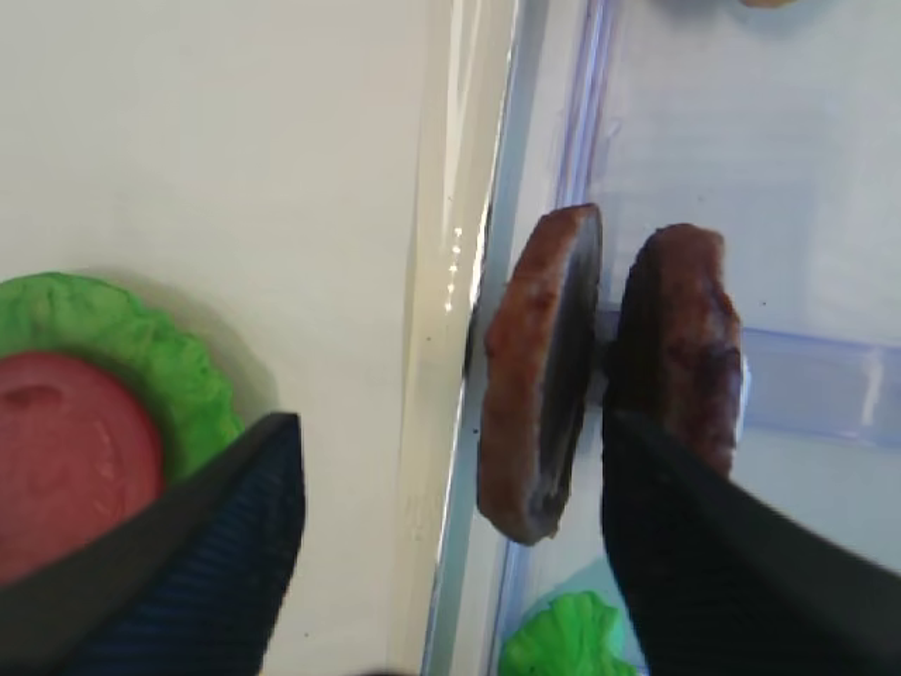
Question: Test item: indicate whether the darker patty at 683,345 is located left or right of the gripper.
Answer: Right.

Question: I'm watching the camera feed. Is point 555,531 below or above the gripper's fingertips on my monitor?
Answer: Below.

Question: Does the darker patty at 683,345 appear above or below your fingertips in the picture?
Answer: Above.

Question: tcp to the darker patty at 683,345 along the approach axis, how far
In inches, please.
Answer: Approx. 1.0 inches.

